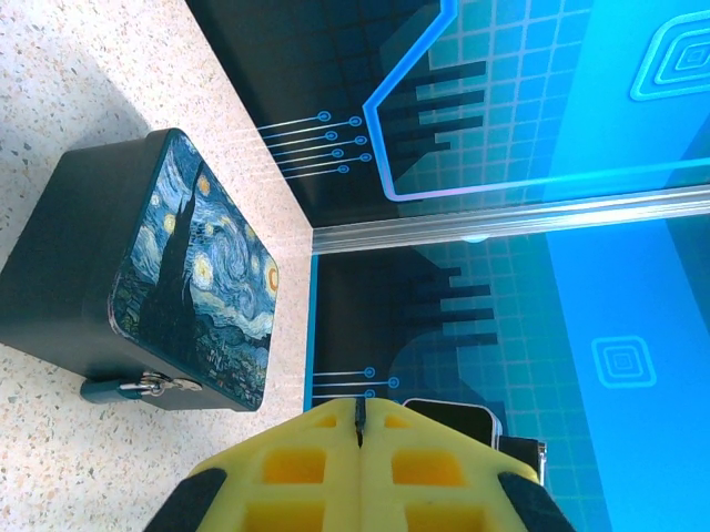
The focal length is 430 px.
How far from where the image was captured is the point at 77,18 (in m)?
0.280

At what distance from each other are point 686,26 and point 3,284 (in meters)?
0.660

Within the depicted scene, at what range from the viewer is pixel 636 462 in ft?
1.903

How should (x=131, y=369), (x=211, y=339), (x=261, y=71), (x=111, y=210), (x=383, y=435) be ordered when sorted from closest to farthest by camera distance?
(x=383, y=435) < (x=111, y=210) < (x=131, y=369) < (x=211, y=339) < (x=261, y=71)

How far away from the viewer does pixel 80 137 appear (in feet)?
0.899

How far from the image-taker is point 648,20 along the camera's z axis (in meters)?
0.467

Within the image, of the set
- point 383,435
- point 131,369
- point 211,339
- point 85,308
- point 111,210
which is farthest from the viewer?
point 211,339

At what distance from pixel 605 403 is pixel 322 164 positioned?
550 millimetres

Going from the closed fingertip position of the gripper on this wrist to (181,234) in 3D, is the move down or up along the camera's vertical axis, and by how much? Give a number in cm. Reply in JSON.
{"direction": "up", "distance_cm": 5.2}

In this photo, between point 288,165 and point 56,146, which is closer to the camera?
point 56,146

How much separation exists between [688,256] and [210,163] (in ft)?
2.397

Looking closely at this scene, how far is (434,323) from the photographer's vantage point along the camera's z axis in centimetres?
73.4

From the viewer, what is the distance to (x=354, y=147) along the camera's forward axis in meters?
0.640

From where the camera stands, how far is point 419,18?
464mm

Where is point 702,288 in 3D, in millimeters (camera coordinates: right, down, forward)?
(538, 36, 660)

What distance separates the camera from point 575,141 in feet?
2.056

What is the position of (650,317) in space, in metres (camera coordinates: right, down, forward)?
(0.456, 0.081, 0.659)

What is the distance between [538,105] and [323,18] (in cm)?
30.4

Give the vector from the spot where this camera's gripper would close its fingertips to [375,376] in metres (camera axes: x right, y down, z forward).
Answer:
(0.033, 0.149, 0.621)

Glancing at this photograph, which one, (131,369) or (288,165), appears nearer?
(131,369)

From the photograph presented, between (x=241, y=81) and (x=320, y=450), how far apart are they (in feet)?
1.776

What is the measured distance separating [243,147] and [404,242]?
0.372m

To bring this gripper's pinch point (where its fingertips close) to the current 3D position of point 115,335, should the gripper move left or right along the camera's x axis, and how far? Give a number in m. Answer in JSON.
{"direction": "left", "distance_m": 0.108}

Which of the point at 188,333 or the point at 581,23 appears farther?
the point at 581,23

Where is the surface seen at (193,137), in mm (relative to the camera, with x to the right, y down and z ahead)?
(-154, -122, 411)

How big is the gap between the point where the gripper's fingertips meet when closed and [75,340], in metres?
0.173

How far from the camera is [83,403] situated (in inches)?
10.12
